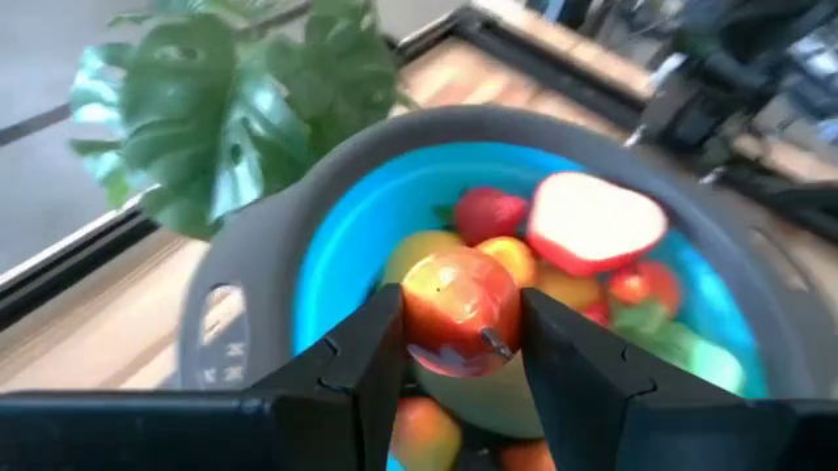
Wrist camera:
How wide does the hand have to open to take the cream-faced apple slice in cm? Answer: A grasp on the cream-faced apple slice requires a jaw opening of about 5.1 cm.
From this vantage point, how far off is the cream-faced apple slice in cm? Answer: The range from the camera to the cream-faced apple slice is 18.7 cm.
